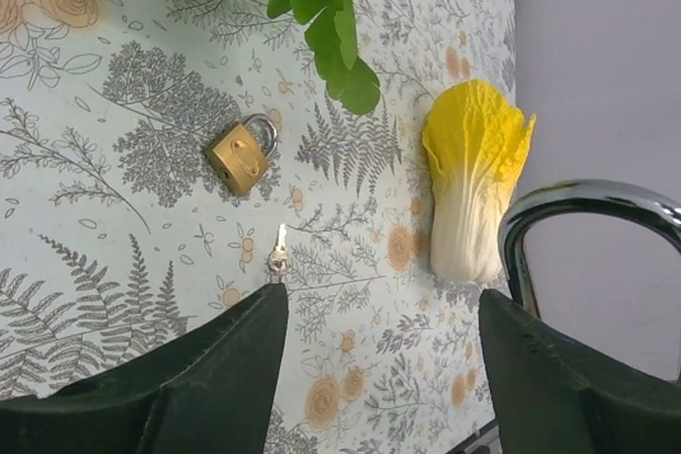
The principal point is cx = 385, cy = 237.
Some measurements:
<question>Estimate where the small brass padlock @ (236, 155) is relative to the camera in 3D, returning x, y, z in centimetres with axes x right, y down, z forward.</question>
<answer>(-9.4, -5.1, 31.2)</answer>
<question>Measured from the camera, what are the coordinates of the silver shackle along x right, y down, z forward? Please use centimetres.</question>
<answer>(4.8, -0.8, 10.2)</answer>
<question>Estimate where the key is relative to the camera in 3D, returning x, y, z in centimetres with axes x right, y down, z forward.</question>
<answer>(-7.6, 1.5, 35.3)</answer>
